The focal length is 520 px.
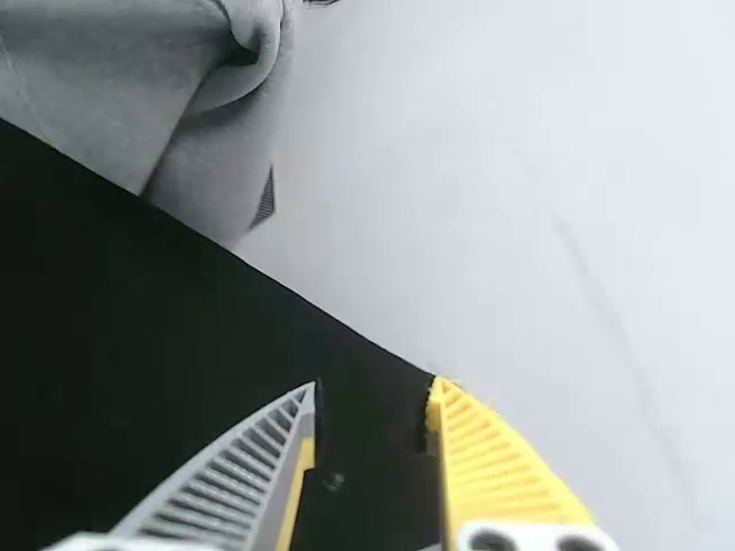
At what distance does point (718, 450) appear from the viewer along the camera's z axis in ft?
1.615

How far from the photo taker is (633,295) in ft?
1.902

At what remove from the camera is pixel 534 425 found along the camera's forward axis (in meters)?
0.585

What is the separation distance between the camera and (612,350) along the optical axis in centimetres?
57.2

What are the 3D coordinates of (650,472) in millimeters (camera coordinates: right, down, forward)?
(292, 199, 515)

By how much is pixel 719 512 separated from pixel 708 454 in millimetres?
52

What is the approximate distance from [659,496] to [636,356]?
5.43 inches

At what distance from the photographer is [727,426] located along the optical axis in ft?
1.624

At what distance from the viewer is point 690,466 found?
500 millimetres

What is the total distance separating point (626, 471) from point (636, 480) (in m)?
0.012

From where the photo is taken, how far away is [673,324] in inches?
21.68

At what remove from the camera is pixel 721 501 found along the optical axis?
476 mm

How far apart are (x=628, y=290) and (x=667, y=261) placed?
0.051m

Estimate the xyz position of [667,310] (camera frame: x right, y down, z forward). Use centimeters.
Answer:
(33.4, 4.3, 55.8)

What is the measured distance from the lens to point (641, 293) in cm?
57.7

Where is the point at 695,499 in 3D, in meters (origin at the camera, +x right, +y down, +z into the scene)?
(0.319, 0.216, 0.487)
